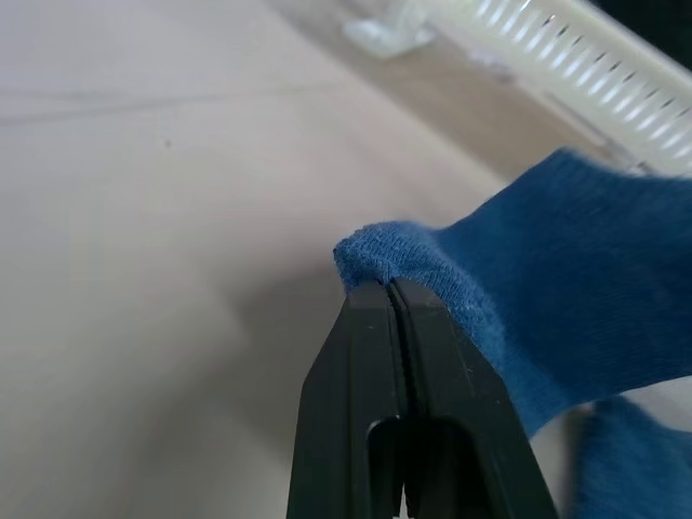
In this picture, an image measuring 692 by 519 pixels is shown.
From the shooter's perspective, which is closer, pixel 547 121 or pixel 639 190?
pixel 639 190

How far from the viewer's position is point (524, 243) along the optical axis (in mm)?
136

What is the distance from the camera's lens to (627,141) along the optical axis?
0.28 m

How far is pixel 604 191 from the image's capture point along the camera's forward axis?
4.84 inches

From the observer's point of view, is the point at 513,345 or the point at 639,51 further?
the point at 639,51

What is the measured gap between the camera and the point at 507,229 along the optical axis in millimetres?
139

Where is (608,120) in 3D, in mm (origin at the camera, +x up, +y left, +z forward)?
(91, -168, 271)

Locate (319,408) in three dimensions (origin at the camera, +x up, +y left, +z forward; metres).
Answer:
(-0.021, 0.004, 0.059)

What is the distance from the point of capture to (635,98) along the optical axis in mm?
254

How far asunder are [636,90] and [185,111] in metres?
0.26

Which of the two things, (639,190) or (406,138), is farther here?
(406,138)

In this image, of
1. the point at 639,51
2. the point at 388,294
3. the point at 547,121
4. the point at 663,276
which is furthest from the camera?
the point at 547,121

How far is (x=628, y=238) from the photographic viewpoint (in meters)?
0.12

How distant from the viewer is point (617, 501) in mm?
141

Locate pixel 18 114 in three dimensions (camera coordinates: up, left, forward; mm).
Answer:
(48, 108, 135)

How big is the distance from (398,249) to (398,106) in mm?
199

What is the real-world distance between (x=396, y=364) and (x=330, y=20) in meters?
0.34

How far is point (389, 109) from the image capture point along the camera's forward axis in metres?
0.27

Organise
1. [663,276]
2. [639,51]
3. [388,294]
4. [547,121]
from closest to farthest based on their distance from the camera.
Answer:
[388,294] → [663,276] → [639,51] → [547,121]

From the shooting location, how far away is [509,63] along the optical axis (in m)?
0.28

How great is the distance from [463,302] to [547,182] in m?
0.05

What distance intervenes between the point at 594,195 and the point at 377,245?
0.226ft

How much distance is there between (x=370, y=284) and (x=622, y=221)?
81 mm
